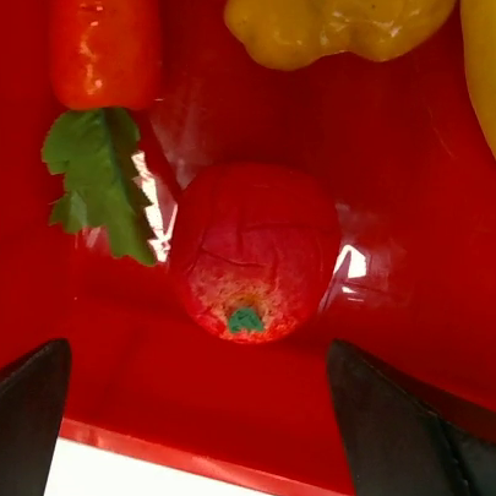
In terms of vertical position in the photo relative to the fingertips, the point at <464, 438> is further down.
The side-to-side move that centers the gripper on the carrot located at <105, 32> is 3 centimeters left.
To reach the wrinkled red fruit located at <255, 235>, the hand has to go right.
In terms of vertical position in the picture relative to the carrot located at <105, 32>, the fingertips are further down.
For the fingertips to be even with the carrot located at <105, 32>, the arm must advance 8 centimeters.
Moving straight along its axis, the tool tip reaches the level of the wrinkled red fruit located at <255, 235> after 3 centimeters.
